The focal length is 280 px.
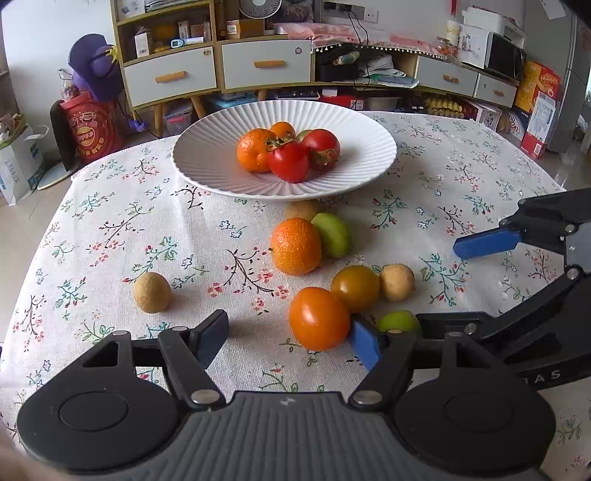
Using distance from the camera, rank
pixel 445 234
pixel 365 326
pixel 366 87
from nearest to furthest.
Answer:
pixel 365 326, pixel 445 234, pixel 366 87

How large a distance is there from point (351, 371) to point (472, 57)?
5.874ft

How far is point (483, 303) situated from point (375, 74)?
121.8 cm

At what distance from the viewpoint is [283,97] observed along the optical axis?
3.443 ft

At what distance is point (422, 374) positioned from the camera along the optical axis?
133mm

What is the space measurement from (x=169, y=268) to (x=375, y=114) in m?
0.369

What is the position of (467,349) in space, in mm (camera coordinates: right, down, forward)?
(62, 33, 76)

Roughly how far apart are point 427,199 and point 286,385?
0.681 ft

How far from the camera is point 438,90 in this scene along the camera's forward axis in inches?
42.65

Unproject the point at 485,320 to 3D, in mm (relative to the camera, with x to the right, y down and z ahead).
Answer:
(98, 33, 108)

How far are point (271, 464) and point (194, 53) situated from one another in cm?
113.2

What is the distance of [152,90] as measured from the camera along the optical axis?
841 millimetres

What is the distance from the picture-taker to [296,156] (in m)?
0.210

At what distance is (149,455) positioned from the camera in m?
0.038

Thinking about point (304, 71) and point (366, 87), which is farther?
point (366, 87)

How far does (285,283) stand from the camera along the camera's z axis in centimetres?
18.0

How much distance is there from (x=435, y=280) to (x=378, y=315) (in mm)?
55

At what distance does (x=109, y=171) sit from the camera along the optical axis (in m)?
0.291

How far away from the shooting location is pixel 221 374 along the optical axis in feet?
0.457

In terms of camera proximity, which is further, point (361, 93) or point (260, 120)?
point (361, 93)

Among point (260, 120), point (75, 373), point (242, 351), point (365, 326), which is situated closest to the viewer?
point (75, 373)

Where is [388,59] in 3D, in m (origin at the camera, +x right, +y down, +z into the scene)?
(0.473, -0.906, 0.993)

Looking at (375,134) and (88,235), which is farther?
(375,134)
